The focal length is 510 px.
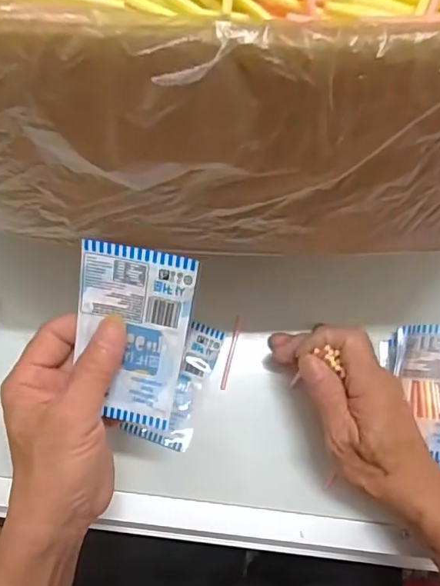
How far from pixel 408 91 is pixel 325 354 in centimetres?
18.0

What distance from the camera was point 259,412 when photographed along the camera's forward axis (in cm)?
41.9

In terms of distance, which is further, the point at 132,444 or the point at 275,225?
the point at 132,444

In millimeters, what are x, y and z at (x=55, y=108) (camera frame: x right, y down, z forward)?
(-68, -70, 225)

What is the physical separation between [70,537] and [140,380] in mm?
106

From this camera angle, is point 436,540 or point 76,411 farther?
point 436,540

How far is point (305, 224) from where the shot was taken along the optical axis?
0.991 feet

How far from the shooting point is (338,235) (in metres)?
0.317

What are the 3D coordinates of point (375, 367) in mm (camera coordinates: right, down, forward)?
(105, 56, 356)

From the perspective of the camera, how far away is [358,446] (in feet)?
1.127

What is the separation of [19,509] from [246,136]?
22.3cm

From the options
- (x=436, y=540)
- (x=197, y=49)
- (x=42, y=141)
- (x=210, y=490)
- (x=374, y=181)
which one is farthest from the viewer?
(x=210, y=490)

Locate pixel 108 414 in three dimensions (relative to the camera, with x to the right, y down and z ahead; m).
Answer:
(-0.071, 0.079, 0.309)

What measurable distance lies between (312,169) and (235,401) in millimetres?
213

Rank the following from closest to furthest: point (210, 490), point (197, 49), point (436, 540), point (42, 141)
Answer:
point (197, 49) < point (42, 141) < point (436, 540) < point (210, 490)

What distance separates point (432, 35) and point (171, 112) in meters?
0.100

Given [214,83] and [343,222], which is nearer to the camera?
[214,83]

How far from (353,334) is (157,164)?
183 millimetres

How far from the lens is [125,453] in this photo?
376 millimetres

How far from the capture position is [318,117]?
0.799ft

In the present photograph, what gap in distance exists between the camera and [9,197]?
0.277 meters

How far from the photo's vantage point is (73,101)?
22.5 cm

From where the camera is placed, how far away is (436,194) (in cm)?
29.3
